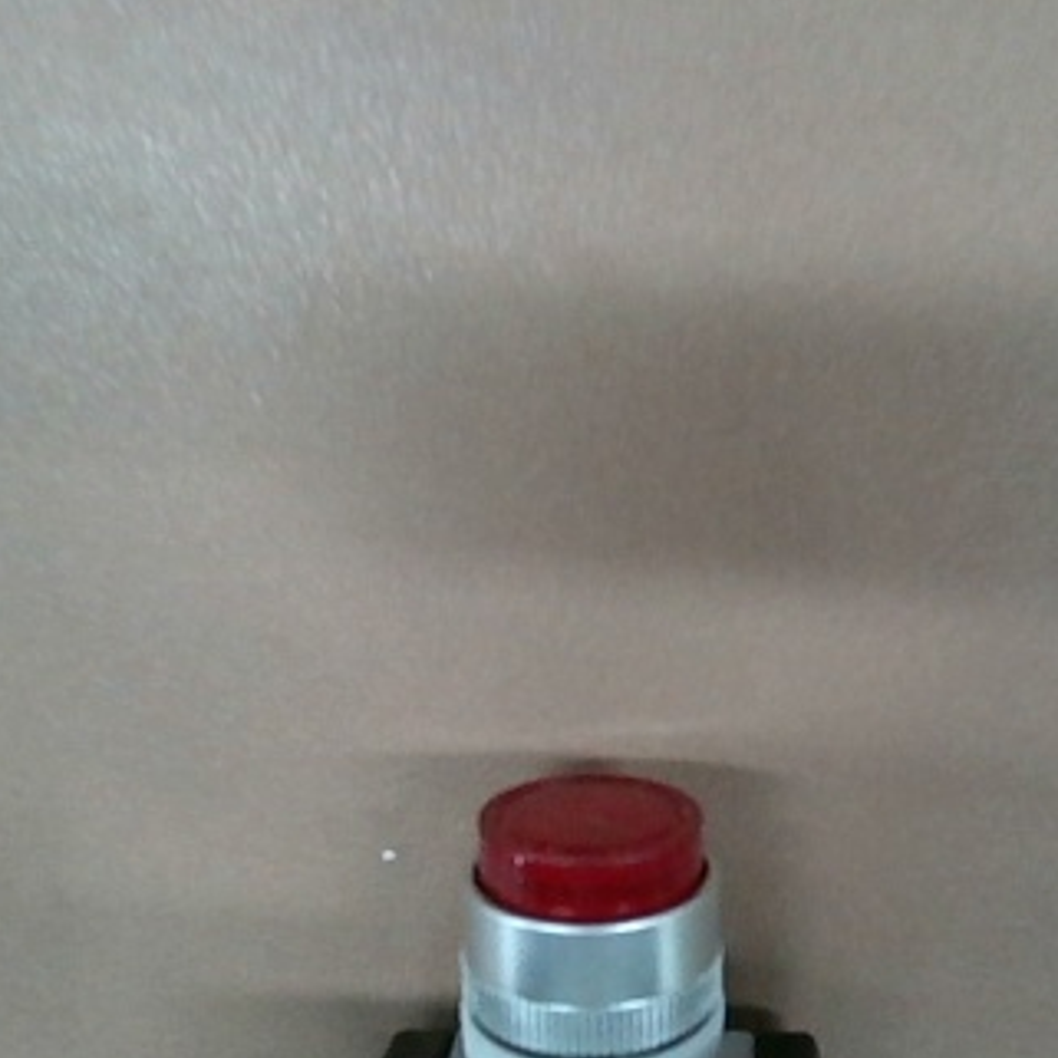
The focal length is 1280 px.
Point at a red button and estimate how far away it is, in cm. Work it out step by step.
Position in the image: (578, 848)
Edges: (482, 848), (703, 848)
Span in pixels = 703 - 482 = 221 px
True span ≈ 2.2 cm
Depth = focal length × true span / span in pixels = 1280 × 2.2 / 221 = 12.7 cm
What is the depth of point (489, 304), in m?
0.135
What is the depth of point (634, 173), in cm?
13.2
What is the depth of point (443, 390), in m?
0.137
